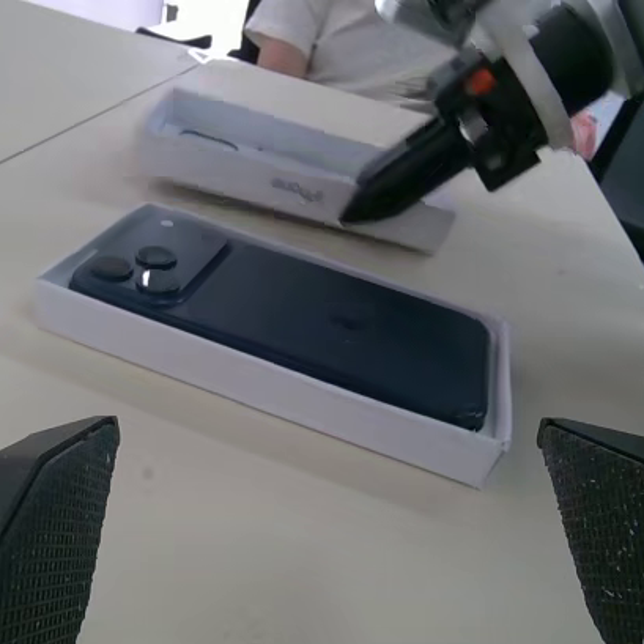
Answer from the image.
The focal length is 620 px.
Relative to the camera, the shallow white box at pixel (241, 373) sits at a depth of 21 cm.
